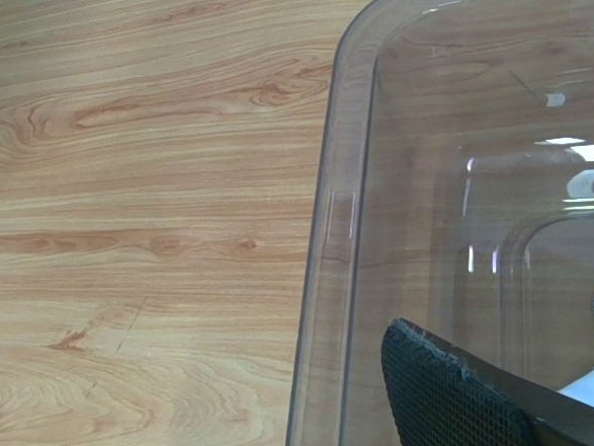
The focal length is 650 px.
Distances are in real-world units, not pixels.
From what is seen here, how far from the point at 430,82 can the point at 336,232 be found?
0.159 metres

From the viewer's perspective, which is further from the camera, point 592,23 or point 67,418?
point 592,23

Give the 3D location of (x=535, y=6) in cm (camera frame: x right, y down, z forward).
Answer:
(10.2, -9.4, 30.9)

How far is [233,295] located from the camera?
1.088 feet

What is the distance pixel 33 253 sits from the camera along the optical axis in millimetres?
381

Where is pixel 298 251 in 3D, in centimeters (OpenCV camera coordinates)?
(-0.1, 1.5, 33.5)

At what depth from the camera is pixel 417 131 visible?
351mm

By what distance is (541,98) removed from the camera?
1.122 ft

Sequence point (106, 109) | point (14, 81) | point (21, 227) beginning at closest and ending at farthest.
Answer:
point (21, 227) < point (106, 109) < point (14, 81)

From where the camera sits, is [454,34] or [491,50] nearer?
[454,34]

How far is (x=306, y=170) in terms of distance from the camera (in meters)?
0.358

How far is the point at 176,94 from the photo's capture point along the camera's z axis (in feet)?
1.355

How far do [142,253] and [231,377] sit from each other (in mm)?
93

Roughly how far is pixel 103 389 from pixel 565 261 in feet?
0.738

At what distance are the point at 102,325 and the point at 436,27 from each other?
0.719 feet

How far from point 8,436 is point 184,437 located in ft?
0.341

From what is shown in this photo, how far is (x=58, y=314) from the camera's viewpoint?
0.354 m

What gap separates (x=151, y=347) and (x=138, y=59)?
8.28 inches

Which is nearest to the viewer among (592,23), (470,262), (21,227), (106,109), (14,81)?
(470,262)

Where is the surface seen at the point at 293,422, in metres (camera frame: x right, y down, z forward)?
(-0.001, 0.061, 0.201)

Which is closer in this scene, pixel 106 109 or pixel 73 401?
pixel 73 401

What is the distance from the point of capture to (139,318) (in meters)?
0.339

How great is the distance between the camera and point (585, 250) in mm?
298
